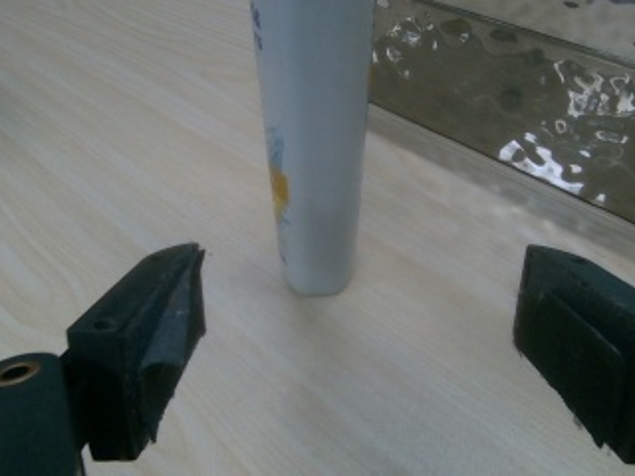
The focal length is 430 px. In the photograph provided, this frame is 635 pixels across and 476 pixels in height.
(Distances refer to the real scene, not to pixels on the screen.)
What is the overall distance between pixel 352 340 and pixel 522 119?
148 mm

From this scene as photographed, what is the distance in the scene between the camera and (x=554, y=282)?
0.275 ft

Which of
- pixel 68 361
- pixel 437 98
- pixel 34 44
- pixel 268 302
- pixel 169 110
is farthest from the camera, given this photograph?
pixel 34 44

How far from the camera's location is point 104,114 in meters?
0.296

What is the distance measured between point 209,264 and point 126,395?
0.485 feet

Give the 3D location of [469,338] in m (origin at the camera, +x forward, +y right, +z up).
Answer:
(0.183, 0.065, -0.043)

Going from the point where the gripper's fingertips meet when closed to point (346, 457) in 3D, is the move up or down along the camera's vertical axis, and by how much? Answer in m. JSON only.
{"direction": "down", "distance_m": 0.072}

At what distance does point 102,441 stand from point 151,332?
1.8cm

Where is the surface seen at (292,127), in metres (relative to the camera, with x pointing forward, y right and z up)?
(0.132, -0.008, 0.034)

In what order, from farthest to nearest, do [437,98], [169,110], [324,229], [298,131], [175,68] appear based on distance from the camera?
[175,68] > [169,110] > [437,98] > [324,229] > [298,131]

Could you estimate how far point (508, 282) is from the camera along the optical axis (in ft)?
0.661

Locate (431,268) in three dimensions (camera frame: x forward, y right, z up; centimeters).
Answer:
(20.7, 5.5, -1.5)

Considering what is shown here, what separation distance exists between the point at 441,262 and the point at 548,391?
0.071 metres

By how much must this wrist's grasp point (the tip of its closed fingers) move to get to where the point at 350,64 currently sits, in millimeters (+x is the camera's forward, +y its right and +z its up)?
(7, 0, 55)

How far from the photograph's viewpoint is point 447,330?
0.186 m

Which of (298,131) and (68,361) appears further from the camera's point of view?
(298,131)

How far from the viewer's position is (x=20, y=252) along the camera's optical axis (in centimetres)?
21.6

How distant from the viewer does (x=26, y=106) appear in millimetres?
305

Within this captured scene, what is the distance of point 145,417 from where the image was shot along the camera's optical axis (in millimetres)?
70

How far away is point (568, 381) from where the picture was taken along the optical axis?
80mm

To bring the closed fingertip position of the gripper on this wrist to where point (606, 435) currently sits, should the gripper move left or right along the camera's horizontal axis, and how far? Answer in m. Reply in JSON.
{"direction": "right", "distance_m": 0.039}

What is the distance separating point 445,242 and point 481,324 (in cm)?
4.7

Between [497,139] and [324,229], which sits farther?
[497,139]

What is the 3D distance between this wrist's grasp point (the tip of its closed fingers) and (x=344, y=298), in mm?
87

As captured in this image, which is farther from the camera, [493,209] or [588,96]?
[493,209]

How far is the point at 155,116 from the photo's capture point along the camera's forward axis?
29.3 centimetres

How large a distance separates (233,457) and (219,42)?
32.5cm
